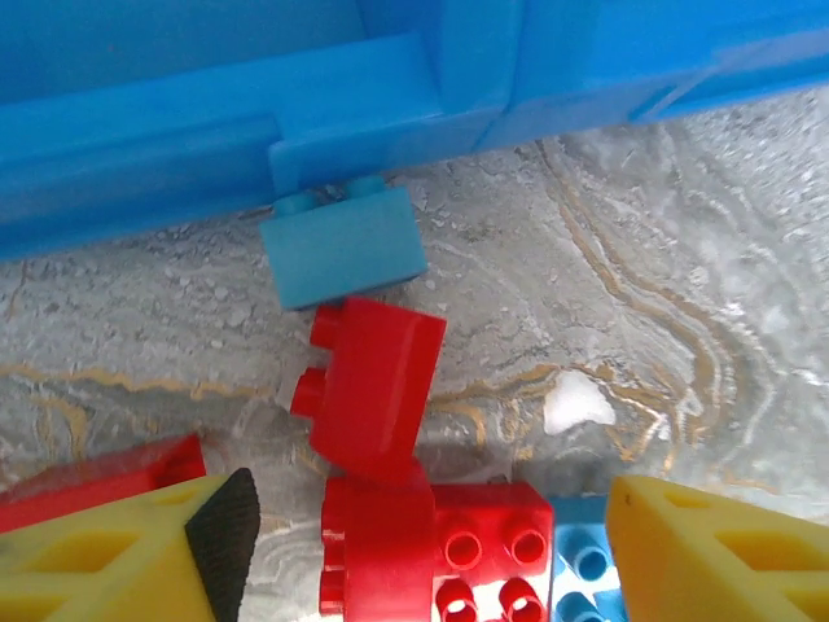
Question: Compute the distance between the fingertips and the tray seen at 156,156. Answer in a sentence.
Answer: It's 7.5cm.

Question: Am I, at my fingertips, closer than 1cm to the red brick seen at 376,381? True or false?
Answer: False

